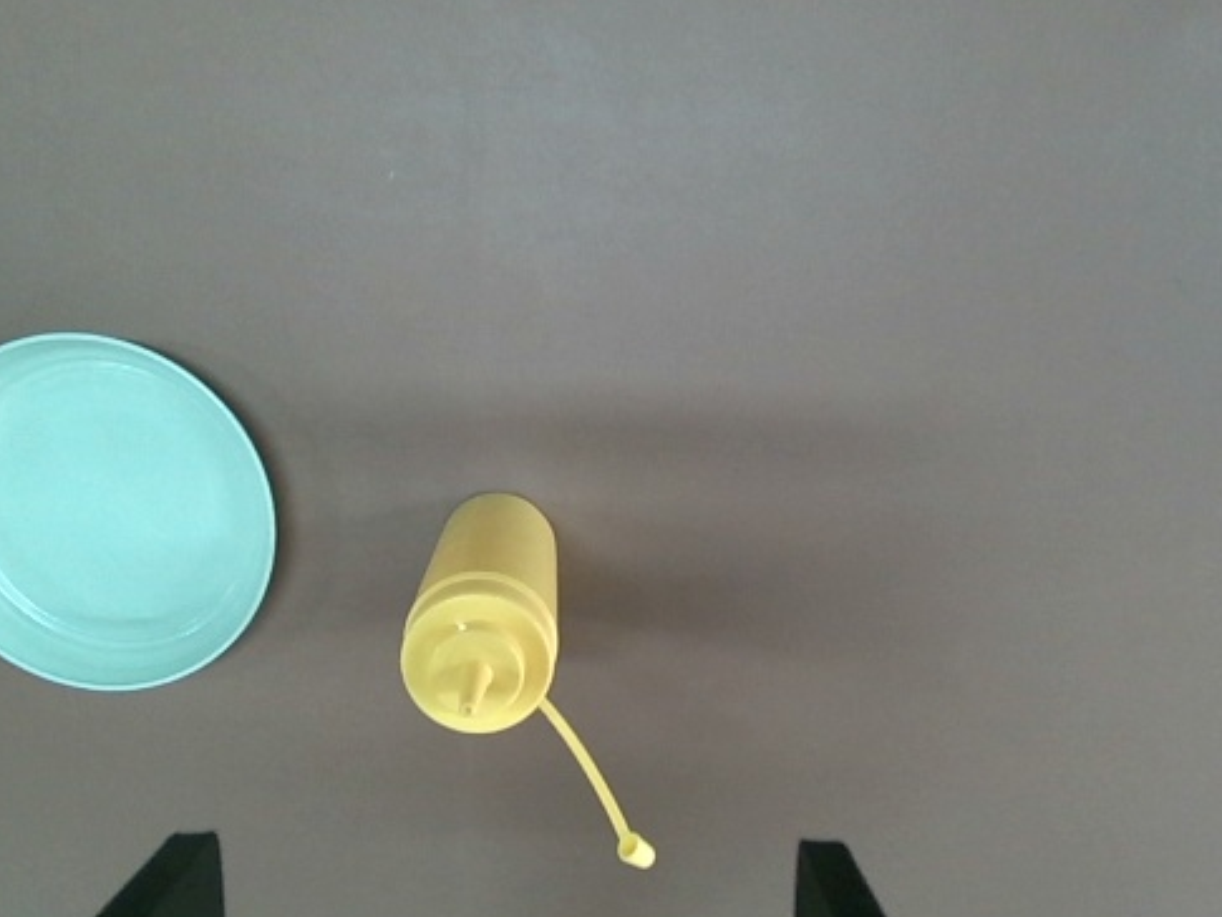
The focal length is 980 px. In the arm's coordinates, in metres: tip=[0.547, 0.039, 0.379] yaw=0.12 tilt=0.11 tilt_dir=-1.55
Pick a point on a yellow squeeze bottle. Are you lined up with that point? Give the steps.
Yellow squeeze bottle: at (485, 620)
Spot straight below the gripper: (564, 458)
Error right in the image ≈ -0.028 m
Error up in the image ≈ -0.036 m
Image right, in the arm's axes = (cos(yaw), sin(yaw)) = (cos(0.12), sin(0.12)) = (0.993, 0.120)
Image up, in the arm's axes = (-sin(yaw), cos(yaw)) = (-0.120, 0.993)
Move = error right × image right + error up × image up = -0.028 × (0.993, 0.120) + (-0.036) × (-0.120, 0.993) = (-0.023, -0.039) m
Goal = tip + move = (0.547, 0.039) + (-0.023, -0.039) = (0.524, 0.000) m
Distance to move = √((-0.023)² + (-0.039)²) = 0.045 m
Lined up (within 0.02 m)? 0.045 ≥ 0.02, so no
